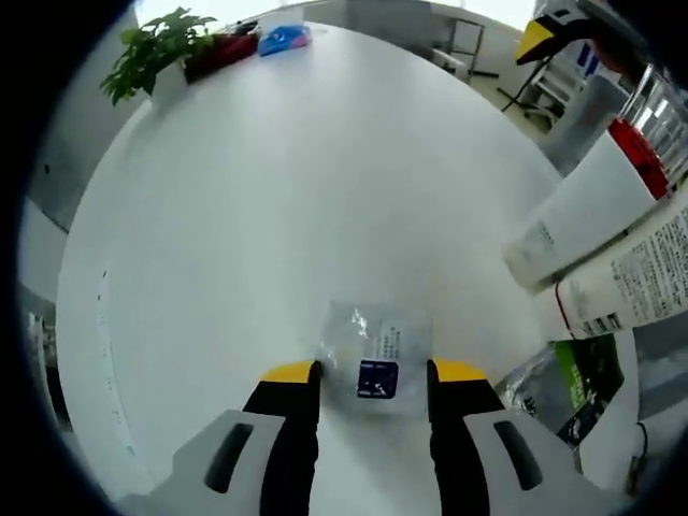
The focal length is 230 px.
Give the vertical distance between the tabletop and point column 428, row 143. around 0.0 cm
